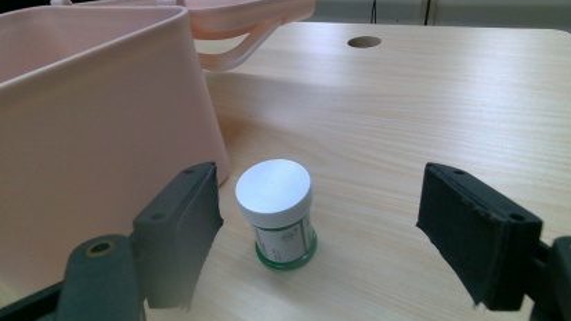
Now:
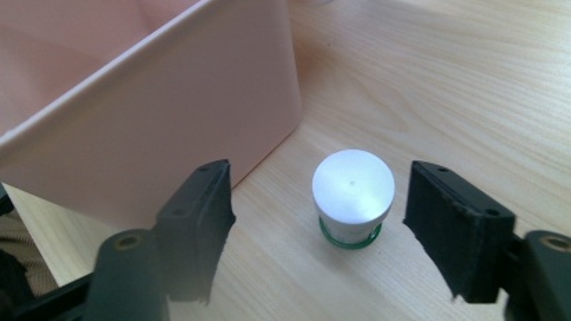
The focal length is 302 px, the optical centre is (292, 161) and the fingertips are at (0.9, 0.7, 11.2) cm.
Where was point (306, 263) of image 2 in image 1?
[245, 292]
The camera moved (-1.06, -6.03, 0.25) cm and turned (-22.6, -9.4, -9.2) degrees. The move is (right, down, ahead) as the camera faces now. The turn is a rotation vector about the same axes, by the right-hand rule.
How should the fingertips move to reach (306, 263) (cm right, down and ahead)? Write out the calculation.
Match in image 1: (245, 292)
Lens distortion: small
With the camera's turn undone = (245, 292) rotated by (22.6, 9.4, 9.2) degrees = (288, 160)
Parallax in y = 160 - 263 = -103 px
Pixels from centre = 160 - 161 = -1 px
Depth = (focal length × move down - pixels from centre × move ahead) / parallax = (302 × (-6.03) - (-1) × 0.25) / (-103) = (-1821.06 - (-0.25)) / (-103) = -1820.81 / (-103) = 17.7 cm
Right of the camera = (x - centre x) × depth / focal length = (306 - 292) × 17.7 / 302 = 0.8 cm
Down from the camera = (y - centre y) × depth / focal length = (263 - 161) × 17.7 / 302 = 6.0 cm
From the fingertips = (right, down, depth) - fingertips = (0.8, 6.0, 17.7) - (0.9, 0.7, 11.2) = (-0.1, 5.3, 6.5) cm
Between the fingers? no
